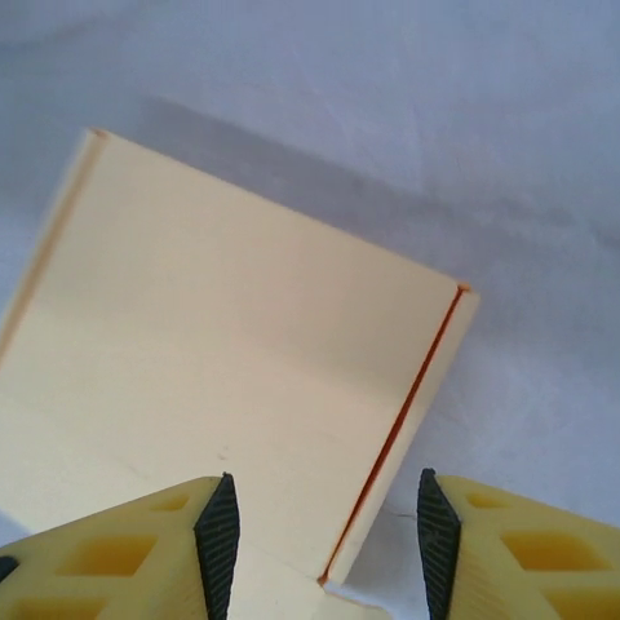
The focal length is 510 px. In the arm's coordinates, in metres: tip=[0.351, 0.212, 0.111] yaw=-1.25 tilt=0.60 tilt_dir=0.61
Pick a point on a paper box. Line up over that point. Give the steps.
Paper box: at (222, 375)
Where the gripper would land: (366, 447)
Offset right in the picture ≈ -0.046 m
Offset up in the picture ≈ 0.023 m
Picture right, in the arm's axes = (cos(yaw), sin(yaw)) = (cos(-1.25), sin(-1.25)) = (0.315, -0.949)
Picture up, in the arm's axes = (-sin(yaw), cos(yaw)) = (0.949, 0.315)
Move = offset right × picture right + offset up × picture up = -0.046 × (0.315, -0.949) + 0.023 × (0.949, 0.315) = (0.007, 0.051) m
Target = tip + move = (0.351, 0.212) + (0.007, 0.051) = (0.358, 0.263) m
Length of the move = √(0.007² + 0.051²) = 0.051 m
Lined up before the move (within 0.02 m)? 0.051 ≥ 0.02, so no
